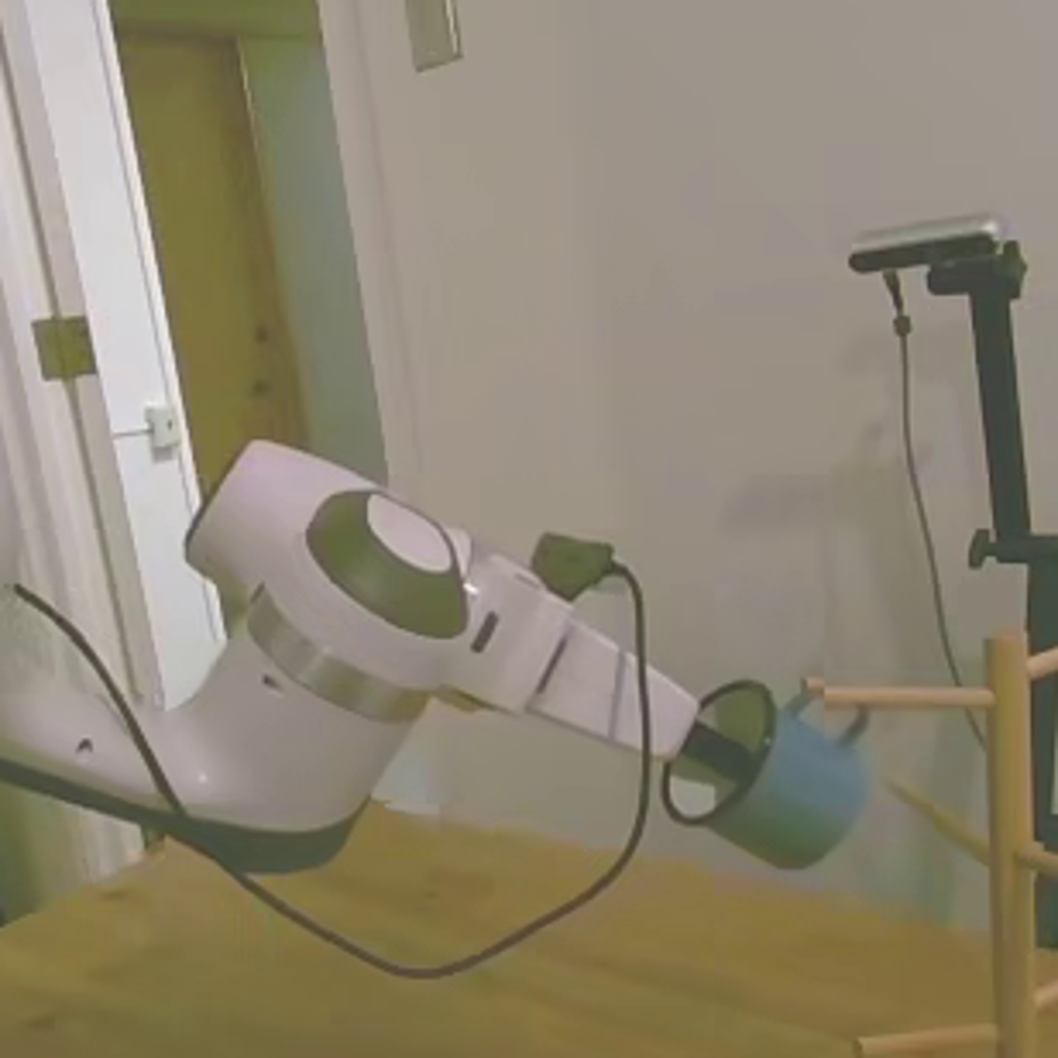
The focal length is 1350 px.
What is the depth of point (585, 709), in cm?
66.4
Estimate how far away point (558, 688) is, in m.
0.667
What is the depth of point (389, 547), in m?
0.607
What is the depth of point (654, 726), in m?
0.671
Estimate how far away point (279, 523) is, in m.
0.631
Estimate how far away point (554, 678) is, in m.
0.670
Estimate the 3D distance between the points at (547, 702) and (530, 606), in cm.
4.8
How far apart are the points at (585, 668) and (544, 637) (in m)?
0.026
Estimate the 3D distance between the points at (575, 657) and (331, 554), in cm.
14.1
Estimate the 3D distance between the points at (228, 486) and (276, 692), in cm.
11.6
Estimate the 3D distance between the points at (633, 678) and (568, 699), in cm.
3.4
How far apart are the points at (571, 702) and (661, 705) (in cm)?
4.5
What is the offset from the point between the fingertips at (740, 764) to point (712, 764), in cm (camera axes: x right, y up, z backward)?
-1.9, 0.2, 1.9
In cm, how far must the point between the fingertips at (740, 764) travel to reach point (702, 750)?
3.7
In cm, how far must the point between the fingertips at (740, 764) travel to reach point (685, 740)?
5.2
